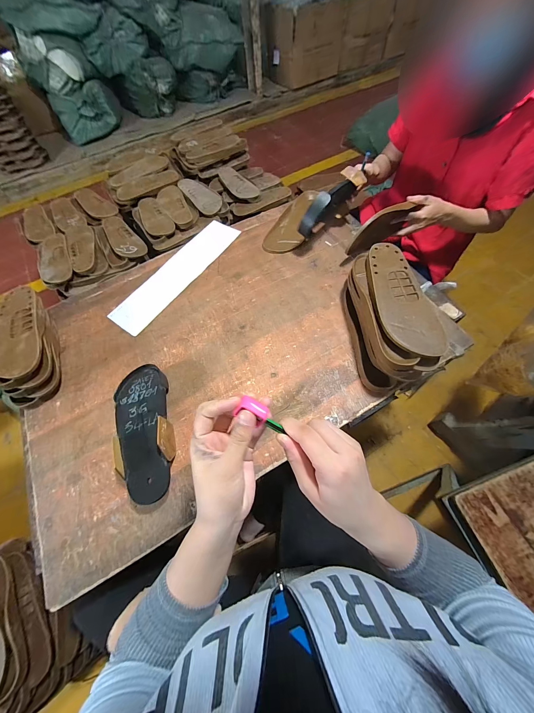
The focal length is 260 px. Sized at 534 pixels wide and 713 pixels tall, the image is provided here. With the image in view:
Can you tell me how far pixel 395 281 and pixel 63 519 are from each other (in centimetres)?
71.9

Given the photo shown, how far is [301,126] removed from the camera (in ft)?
6.825

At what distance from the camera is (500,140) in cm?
60.3

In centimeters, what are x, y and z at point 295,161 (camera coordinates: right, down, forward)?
(19.9, -137.1, 180.0)

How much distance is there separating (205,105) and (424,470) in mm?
2933

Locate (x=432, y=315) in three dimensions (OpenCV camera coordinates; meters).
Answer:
(0.287, -0.070, 0.441)

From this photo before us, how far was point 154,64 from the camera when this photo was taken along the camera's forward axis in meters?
1.801

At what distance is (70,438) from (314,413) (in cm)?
46.5

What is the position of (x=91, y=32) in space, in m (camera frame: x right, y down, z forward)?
(-1.127, -2.085, 1.644)

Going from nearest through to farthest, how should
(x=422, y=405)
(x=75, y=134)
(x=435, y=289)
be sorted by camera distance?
(x=435, y=289) → (x=422, y=405) → (x=75, y=134)

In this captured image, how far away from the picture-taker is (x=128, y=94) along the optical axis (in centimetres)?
192.8

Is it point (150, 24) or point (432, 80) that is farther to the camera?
point (150, 24)

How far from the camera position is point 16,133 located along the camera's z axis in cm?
168.2

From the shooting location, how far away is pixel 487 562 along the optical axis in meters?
0.408

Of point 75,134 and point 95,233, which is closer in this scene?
point 95,233

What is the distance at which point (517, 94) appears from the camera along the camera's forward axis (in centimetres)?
53.6

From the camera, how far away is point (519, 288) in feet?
4.591

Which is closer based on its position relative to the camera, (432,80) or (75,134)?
(432,80)

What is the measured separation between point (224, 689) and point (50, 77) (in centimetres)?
302.1

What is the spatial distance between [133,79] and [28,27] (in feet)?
1.902

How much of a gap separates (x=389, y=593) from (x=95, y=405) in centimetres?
54.6

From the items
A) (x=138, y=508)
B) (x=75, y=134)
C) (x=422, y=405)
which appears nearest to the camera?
(x=138, y=508)

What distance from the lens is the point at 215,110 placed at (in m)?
2.029
